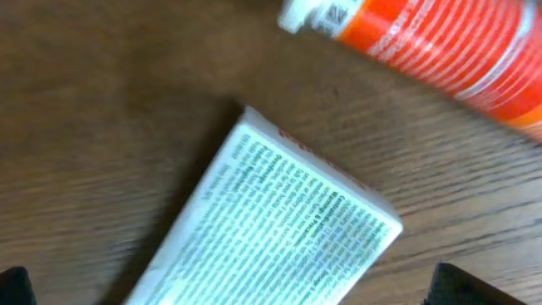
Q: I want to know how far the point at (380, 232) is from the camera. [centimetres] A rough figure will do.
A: 12 cm
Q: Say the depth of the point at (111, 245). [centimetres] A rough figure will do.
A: 14 cm
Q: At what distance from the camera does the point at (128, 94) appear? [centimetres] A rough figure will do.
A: 13 cm
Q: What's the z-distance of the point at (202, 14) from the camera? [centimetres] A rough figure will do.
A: 12 cm
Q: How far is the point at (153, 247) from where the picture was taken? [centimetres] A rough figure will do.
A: 14 cm
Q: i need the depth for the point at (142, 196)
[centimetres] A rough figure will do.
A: 14 cm
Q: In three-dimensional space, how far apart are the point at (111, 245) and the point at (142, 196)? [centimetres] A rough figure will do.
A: 2 cm
